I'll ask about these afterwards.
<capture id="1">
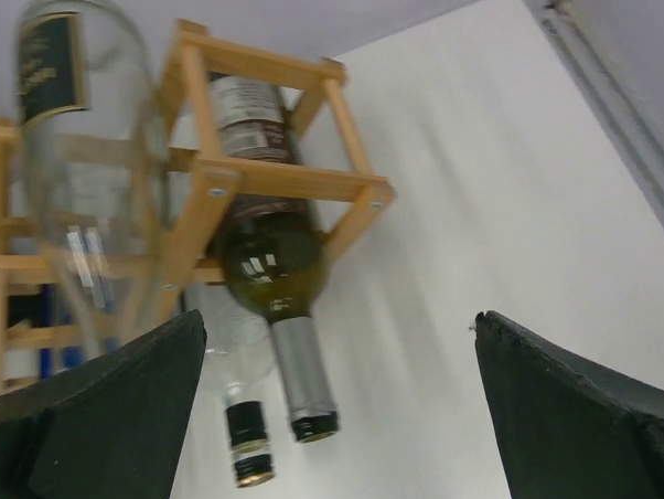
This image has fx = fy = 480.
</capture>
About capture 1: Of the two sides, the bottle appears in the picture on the left.
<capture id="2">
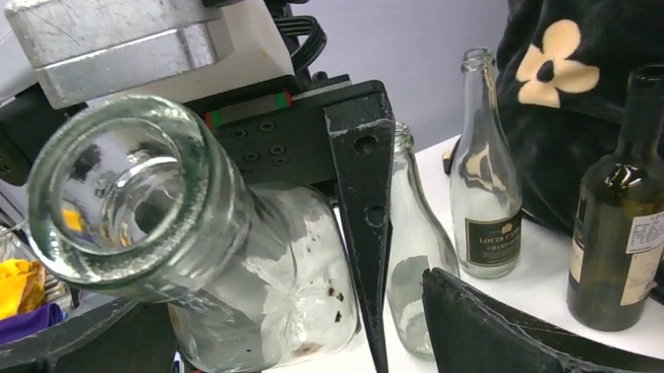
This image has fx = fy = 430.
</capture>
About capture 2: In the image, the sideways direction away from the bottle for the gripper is left.
